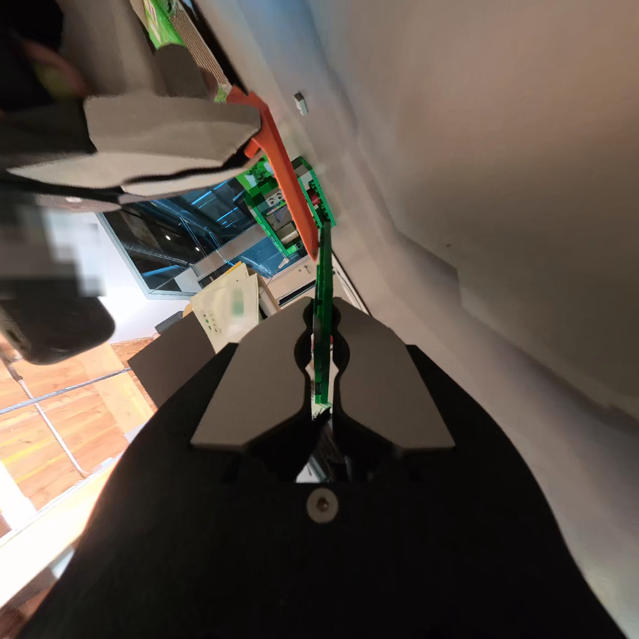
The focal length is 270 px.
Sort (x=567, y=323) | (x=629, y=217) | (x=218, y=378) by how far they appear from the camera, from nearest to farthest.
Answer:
(x=629, y=217) → (x=567, y=323) → (x=218, y=378)

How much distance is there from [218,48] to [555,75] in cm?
50.5

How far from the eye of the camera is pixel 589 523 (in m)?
0.106

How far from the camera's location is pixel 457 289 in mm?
100

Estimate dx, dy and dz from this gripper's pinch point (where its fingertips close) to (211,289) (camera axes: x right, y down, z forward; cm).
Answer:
(-22.9, -5.5, 42.5)

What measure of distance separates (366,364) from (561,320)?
0.049 metres

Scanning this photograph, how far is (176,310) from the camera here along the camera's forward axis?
142.54 inches

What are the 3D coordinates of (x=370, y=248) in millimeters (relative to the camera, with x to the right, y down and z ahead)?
(37, -52, 196)

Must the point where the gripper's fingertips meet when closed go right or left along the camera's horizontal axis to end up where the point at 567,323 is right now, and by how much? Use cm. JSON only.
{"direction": "right", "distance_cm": 5.4}

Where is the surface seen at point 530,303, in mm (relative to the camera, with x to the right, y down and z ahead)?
(52, -4, 67)

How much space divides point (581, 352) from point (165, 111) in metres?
0.138

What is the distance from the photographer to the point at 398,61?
62mm

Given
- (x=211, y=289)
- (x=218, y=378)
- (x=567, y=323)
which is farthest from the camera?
(x=211, y=289)

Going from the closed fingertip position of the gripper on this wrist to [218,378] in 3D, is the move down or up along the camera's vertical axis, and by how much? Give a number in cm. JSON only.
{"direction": "down", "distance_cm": 2.7}

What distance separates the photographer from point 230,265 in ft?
13.858

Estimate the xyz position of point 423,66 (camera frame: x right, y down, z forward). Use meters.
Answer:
(0.022, -0.054, 0.057)

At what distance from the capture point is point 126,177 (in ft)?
0.374

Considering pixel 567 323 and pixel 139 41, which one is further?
pixel 139 41

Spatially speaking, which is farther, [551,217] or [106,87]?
[106,87]

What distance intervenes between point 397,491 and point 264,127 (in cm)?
12.6

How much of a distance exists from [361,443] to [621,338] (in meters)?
0.056

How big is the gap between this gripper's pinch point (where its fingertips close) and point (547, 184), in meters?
0.106

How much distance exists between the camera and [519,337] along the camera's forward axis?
0.259 feet

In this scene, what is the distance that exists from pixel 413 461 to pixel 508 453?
23mm

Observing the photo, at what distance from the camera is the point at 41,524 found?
157.8 centimetres

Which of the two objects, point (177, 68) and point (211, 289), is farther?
point (211, 289)

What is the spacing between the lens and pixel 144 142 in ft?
0.303
